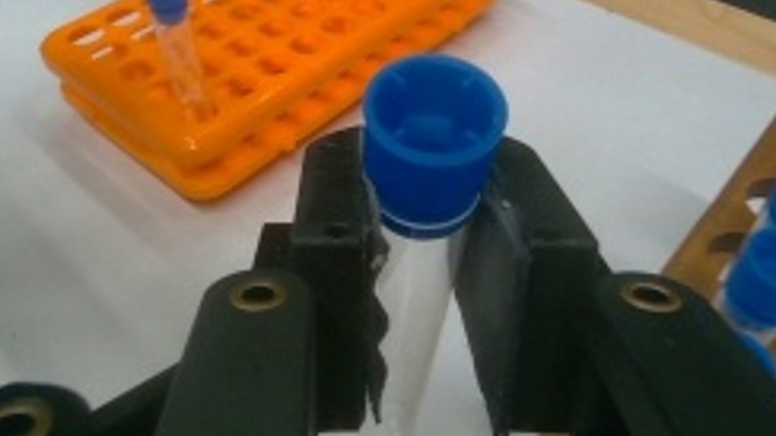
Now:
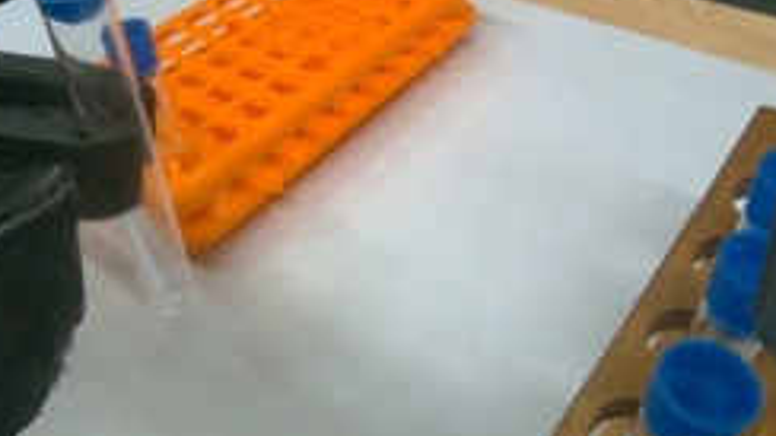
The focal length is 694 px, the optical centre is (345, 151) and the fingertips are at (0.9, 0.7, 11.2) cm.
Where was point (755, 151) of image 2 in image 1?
[774, 154]
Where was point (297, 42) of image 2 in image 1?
[319, 3]
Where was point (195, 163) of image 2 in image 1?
[211, 114]
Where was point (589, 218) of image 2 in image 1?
[596, 204]
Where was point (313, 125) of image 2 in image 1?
[328, 88]
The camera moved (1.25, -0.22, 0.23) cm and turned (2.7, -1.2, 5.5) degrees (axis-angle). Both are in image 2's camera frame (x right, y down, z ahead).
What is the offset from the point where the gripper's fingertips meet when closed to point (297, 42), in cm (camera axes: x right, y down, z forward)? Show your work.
In image 1: (319, 3)
Lens distortion: small
Corrected for the turn = (319, 3) rotated by (-2.7, 1.2, -5.5) degrees = (321, 39)
Shift in x = 321 - 297 = 24 px
Pixels from centre = 321 - 345 = -24 px
Depth = (focal length * move right - pixels from centre * move ahead) / shift = (694 * 1.25 - (-24) * 0.23) / 24 = (867.5 - (-5.52)) / 24 = 873.02 / 24 = 36.4 cm
Right of the camera = (x - centre x) * depth / focal length = (297 - 345) * 36.4 / 694 = -2.5 cm
Down from the camera = (y - centre y) * depth / focal length = (42 - 151) * 36.4 / 694 = -5.7 cm
From the fingertips = (right, down, depth) - fingertips = (-2.5, -5.7, 36.4) - (0.9, 0.7, 11.2) = (-3.4, -6.4, 25.2) cm
If I closed now, would that point be between the fingertips? no
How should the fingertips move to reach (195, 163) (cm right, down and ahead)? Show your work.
In image 1: (211, 114)
Lens distortion: small
Corrected for the turn = (211, 114) rotated by (-2.7, 1.2, -5.5) degrees = (225, 159)
Shift in x = 225 - 195 = 30 px
Pixels from centre = 225 - 345 = -120 px
Depth = (focal length * move right - pixels from centre * move ahead) / shift = (694 * 1.25 - (-120) * 0.23) / 30 = (867.5 - (-27.6)) / 30 = 895.1 / 30 = 29.8 cm
Right of the camera = (x - centre x) * depth / focal length = (195 - 345) * 29.8 / 694 = -6.4 cm
Down from the camera = (y - centre y) * depth / focal length = (163 - 151) * 29.8 / 694 = 0.5 cm
From the fingertips = (right, down, depth) - fingertips = (-6.4, 0.5, 29.8) - (0.9, 0.7, 11.2) = (-7.3, -0.2, 18.6) cm
If I closed now, would that point be between the fingertips? no
